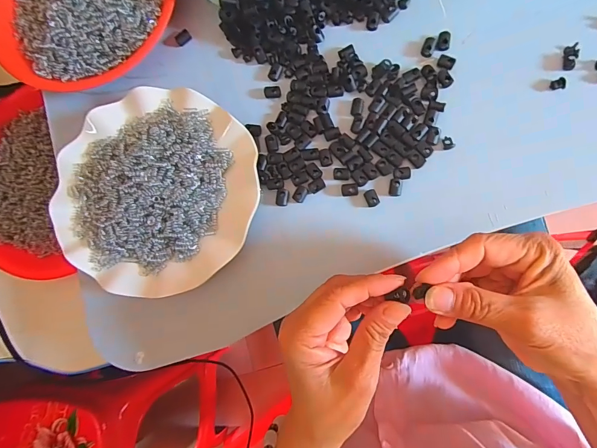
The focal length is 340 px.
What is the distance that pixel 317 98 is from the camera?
313mm

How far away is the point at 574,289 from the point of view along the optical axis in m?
0.188

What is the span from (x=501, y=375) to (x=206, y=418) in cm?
75.7

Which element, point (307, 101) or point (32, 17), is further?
point (32, 17)

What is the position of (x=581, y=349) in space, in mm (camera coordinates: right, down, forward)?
(160, 71, 179)

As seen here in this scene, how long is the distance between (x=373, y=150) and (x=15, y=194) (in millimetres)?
407

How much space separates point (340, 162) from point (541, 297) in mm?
187

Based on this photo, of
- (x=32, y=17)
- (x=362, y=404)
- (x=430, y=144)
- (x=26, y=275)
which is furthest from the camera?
(x=26, y=275)

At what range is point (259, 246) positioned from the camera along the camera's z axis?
0.302 meters

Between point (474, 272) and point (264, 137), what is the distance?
214mm

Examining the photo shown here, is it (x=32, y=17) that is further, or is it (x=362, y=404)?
(x=32, y=17)

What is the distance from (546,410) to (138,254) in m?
0.403

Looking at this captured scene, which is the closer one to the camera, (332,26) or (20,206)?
(332,26)

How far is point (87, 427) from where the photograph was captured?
24.13 inches

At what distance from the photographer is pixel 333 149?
306 millimetres

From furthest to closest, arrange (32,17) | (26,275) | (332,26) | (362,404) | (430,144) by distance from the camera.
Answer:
(26,275) → (32,17) → (332,26) → (430,144) → (362,404)

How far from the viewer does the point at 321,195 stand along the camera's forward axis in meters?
0.307

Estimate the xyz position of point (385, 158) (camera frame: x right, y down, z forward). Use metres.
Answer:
(0.078, -0.059, 0.298)

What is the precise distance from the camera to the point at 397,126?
0.971 feet

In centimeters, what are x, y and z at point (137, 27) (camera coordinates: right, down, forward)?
(-14.8, -18.2, 32.8)

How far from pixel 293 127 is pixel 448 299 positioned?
203mm

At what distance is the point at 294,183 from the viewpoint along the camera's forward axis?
31.1cm

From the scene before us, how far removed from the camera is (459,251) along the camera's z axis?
0.671ft
